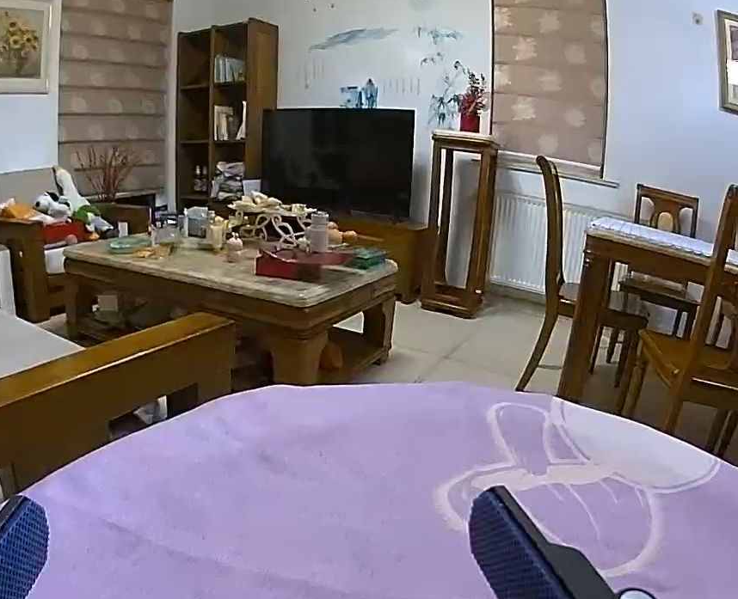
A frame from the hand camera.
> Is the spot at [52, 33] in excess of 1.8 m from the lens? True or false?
true
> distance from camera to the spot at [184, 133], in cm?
440.6
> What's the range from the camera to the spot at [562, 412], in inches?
17.4
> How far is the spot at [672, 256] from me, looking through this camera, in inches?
68.6
